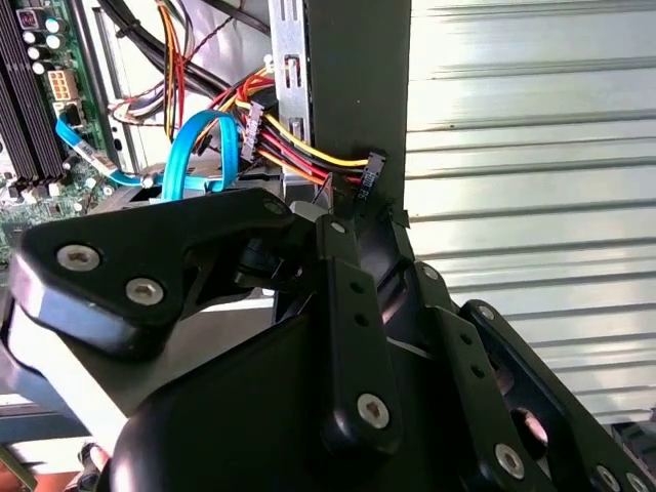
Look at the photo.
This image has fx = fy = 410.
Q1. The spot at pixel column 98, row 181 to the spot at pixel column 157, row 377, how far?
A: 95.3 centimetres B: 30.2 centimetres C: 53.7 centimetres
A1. B

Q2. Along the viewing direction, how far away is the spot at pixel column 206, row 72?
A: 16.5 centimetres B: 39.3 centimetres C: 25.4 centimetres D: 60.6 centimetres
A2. C

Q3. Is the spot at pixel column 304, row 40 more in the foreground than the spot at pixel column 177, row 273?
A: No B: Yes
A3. A

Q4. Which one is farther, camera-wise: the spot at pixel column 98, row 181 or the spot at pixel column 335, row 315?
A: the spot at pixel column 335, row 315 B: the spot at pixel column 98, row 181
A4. B

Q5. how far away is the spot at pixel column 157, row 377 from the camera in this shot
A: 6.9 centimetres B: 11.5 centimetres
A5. A

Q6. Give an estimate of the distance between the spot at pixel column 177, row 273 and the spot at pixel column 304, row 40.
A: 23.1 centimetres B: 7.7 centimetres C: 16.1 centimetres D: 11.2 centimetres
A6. D

